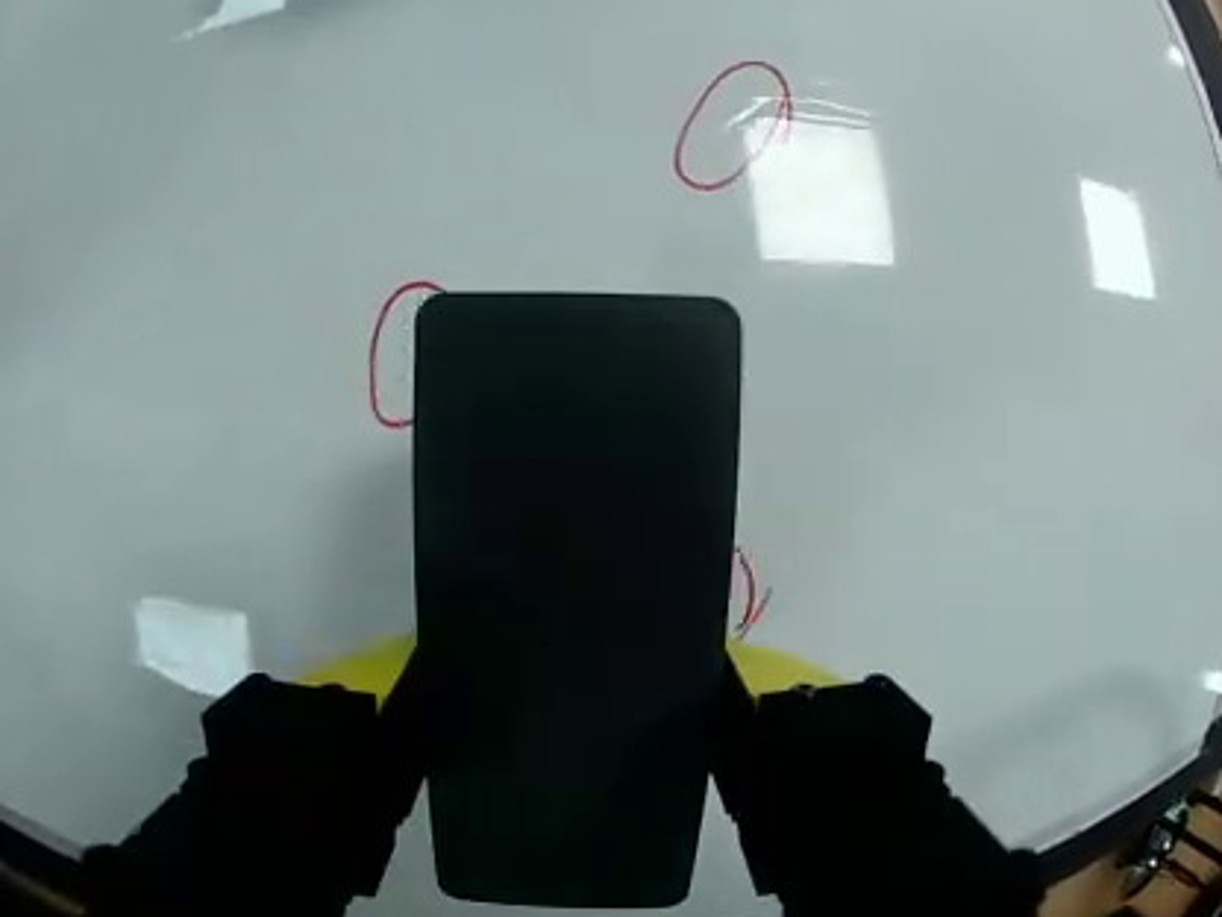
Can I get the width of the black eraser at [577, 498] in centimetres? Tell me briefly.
4.6 centimetres, roughly.

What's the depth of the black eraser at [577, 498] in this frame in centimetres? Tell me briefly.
The black eraser at [577, 498] sits about 8.6 centimetres away.

